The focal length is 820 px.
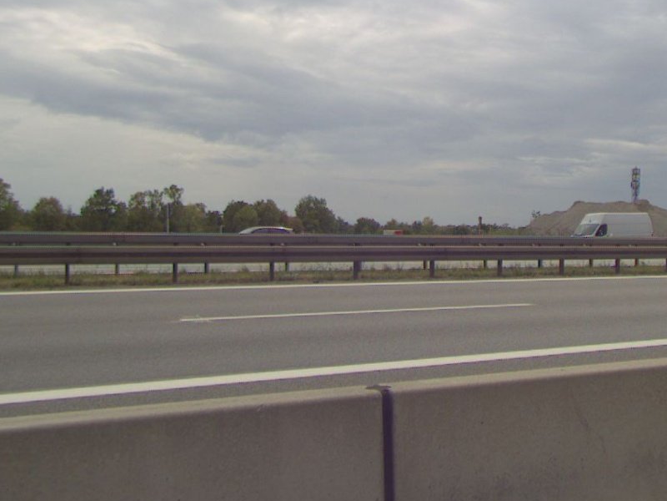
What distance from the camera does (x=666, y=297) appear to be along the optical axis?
45.8ft

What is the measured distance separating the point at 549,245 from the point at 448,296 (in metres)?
7.41

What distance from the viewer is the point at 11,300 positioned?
12.0m

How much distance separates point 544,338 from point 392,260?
11.8 meters

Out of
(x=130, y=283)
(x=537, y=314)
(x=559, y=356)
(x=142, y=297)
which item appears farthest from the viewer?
(x=130, y=283)

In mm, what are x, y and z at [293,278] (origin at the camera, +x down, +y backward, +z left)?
(516, -16065, 740)

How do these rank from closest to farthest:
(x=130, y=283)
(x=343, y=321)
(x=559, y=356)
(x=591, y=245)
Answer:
(x=559, y=356), (x=343, y=321), (x=130, y=283), (x=591, y=245)

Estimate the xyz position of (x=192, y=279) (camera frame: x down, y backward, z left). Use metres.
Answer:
(0.50, -15.54, 2.60)

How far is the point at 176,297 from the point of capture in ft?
41.7

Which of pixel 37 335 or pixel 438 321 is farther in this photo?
pixel 438 321

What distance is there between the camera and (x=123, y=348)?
8.37m

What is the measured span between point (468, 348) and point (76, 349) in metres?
3.96

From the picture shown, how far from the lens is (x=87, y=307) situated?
11.5 m

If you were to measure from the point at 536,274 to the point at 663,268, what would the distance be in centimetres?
469

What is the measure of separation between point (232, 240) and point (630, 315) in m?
8.01

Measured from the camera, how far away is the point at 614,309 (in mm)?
12285

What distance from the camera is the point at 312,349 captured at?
8442 millimetres

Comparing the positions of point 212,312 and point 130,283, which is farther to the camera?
point 130,283

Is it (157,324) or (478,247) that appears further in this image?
(478,247)

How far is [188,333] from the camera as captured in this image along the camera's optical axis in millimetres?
9343

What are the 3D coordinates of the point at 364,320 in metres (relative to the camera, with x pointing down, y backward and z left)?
(0.86, -10.57, -0.42)

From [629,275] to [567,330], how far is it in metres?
8.85

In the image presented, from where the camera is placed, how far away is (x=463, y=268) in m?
19.4
